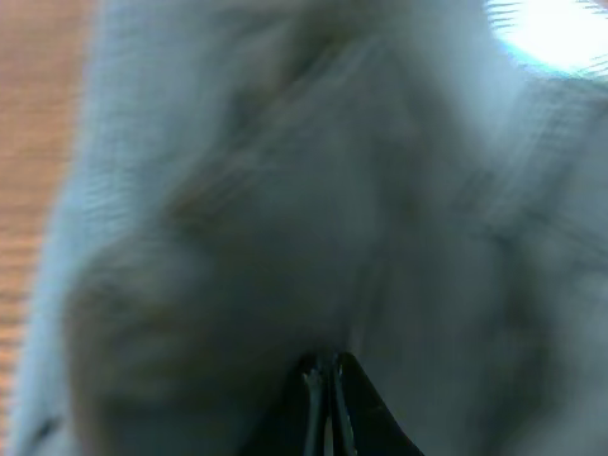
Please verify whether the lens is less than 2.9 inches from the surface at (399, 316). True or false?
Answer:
false
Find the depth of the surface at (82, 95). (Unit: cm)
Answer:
~17.6 centimeters
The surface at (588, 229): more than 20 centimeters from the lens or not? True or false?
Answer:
false
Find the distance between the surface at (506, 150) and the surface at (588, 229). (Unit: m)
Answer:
~0.043 meters
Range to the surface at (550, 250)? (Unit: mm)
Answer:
~148 millimeters
